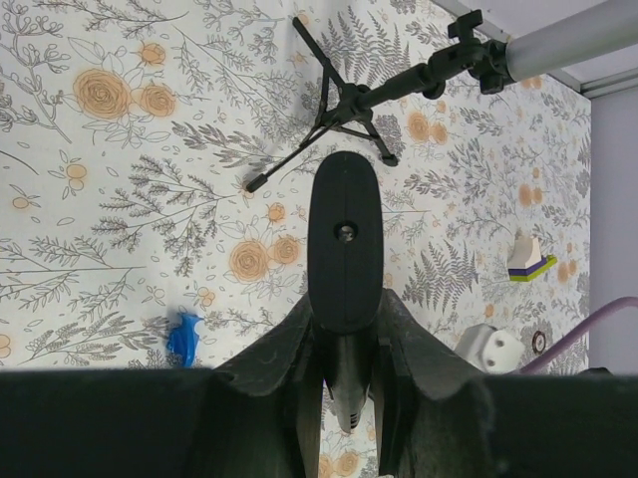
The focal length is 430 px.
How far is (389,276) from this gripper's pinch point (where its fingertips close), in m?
0.37

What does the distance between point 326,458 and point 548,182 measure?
590 millimetres

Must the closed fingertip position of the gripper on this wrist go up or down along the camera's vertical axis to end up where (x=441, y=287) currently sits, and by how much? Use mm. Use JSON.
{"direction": "down", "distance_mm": 45}

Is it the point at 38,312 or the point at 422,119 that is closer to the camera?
the point at 38,312

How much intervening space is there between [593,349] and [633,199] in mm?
306

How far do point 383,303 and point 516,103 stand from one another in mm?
682

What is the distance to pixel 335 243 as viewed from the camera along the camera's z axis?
88 mm

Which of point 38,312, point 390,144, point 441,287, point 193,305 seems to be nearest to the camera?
point 38,312

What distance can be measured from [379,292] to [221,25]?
1.310 ft

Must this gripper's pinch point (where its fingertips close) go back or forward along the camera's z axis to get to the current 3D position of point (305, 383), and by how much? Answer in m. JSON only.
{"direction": "back", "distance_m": 0.080}

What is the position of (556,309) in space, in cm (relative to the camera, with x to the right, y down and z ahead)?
(42.9, 12.7, 72.9)

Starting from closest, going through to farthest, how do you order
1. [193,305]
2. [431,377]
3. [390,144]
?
[431,377], [193,305], [390,144]

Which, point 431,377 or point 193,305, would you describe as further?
point 193,305

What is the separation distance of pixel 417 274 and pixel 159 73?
35.8 centimetres

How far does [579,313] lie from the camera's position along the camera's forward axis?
776 millimetres

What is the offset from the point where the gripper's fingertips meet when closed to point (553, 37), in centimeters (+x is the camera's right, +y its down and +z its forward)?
(15.3, -16.3, 13.7)

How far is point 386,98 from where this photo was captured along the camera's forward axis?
0.37m

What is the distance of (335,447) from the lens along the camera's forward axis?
18.25 inches

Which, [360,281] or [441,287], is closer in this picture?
[360,281]

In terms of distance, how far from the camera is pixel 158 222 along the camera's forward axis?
0.37 metres

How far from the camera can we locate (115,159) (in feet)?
1.18

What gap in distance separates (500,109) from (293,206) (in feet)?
1.35

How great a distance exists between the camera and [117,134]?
0.36 meters

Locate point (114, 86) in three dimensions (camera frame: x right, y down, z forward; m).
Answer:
(-0.163, -0.123, 0.360)

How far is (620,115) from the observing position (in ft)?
2.63

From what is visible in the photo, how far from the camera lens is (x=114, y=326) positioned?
354mm

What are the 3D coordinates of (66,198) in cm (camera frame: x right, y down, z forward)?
(-18.8, -3.0, 34.0)
